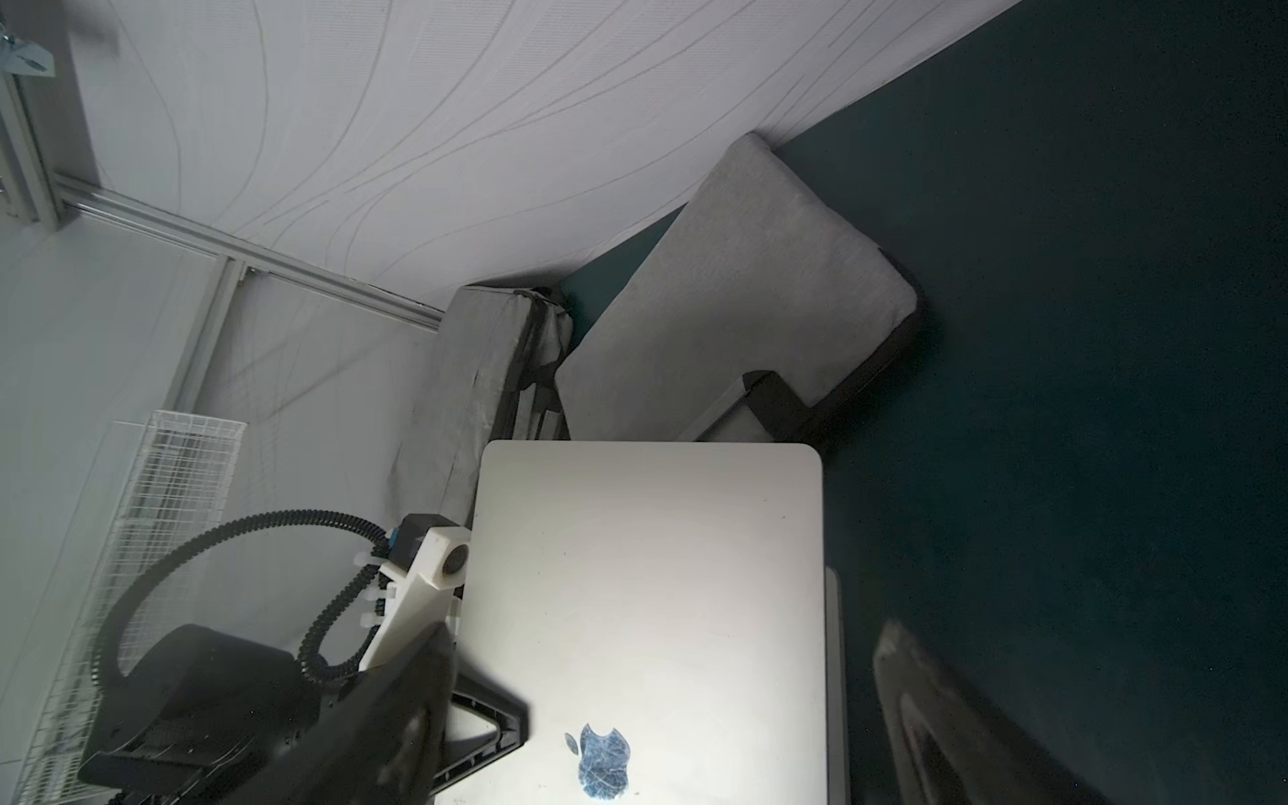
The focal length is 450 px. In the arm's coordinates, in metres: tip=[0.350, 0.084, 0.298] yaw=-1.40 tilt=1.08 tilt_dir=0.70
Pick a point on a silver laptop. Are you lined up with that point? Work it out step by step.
Silver laptop: at (649, 593)
Where the gripper would land, going straight down: (964, 619)
Gap right in the picture: about -0.096 m
Gap up in the picture: about 0.012 m
Picture right, in the arm's axes = (cos(yaw), sin(yaw)) = (cos(-1.40), sin(-1.40)) = (0.170, -0.985)
Picture up, in the arm's axes = (-sin(yaw), cos(yaw)) = (0.985, 0.170)
Move = gap right * picture right + gap up * picture up = -0.096 * (0.170, -0.985) + 0.012 * (0.985, 0.170) = (-0.005, 0.097) m
Goal = tip + move = (0.350, 0.084) + (-0.005, 0.097) = (0.345, 0.181) m
Length of the move = sqrt((-0.005)^2 + 0.097^2) = 0.097 m
Lined up (within 0.02 m)? 0.097 >= 0.02, so no
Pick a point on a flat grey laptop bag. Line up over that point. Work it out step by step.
Flat grey laptop bag: at (732, 300)
Where the gripper would land, going straight down: (964, 619)
Gap right in the picture: about -0.127 m
Gap up in the picture: about 0.259 m
Picture right, in the arm's axes = (cos(yaw), sin(yaw)) = (cos(-1.40), sin(-1.40)) = (0.170, -0.985)
Picture up, in the arm's axes = (-sin(yaw), cos(yaw)) = (0.985, 0.170)
Move = gap right * picture right + gap up * picture up = -0.127 * (0.170, -0.985) + 0.259 * (0.985, 0.170) = (0.234, 0.169) m
Goal = tip + move = (0.350, 0.084) + (0.234, 0.169) = (0.584, 0.253) m
Length of the move = sqrt(0.234^2 + 0.169^2) = 0.289 m
Lined up already (within 0.02 m)? 0.289 >= 0.02, so no
